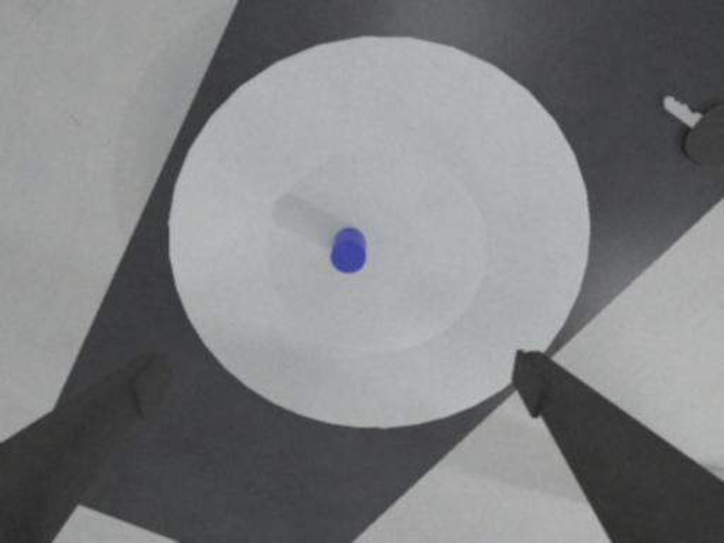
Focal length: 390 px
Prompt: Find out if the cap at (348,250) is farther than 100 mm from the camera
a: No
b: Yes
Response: b

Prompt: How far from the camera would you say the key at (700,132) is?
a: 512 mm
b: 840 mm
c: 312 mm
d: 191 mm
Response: d

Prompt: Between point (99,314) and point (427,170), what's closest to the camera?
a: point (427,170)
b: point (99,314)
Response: a

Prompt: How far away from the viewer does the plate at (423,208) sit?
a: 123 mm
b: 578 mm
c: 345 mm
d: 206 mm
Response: d

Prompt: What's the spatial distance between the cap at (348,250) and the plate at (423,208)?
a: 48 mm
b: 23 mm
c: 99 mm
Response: a

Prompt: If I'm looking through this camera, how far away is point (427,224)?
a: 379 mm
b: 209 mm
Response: b

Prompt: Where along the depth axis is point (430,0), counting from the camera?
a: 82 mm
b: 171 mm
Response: b

